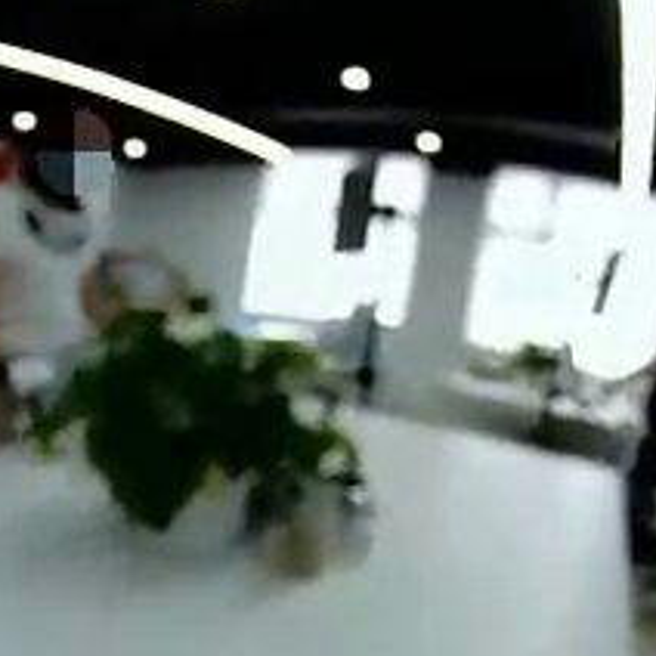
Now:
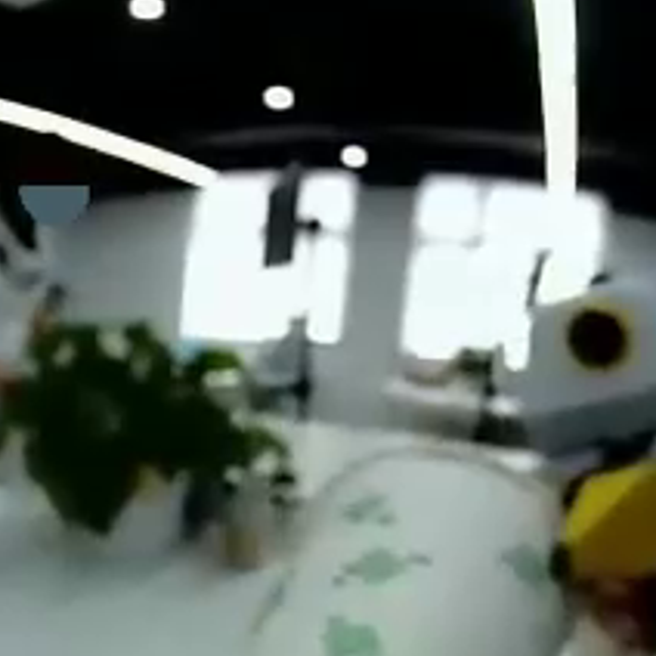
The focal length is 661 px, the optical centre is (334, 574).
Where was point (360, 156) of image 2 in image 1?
[434, 142]
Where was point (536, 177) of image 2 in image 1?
[610, 177]
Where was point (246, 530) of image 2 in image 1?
[309, 535]
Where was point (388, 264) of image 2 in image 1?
[456, 253]
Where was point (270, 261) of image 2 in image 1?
[341, 245]
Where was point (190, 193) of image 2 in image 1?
[259, 167]
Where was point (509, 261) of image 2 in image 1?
[579, 259]
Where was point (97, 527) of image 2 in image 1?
[156, 522]
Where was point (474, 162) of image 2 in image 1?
[549, 156]
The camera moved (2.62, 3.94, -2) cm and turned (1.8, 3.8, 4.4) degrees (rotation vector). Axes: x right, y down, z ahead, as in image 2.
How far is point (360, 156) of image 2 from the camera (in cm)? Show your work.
In image 1: (434, 142)
Lens distortion: too large to triangulate
Depth ≈ 453.9 cm
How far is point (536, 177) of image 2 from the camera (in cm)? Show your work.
In image 1: (610, 177)
Lens distortion: too large to triangulate
Depth ≈ 430.3 cm
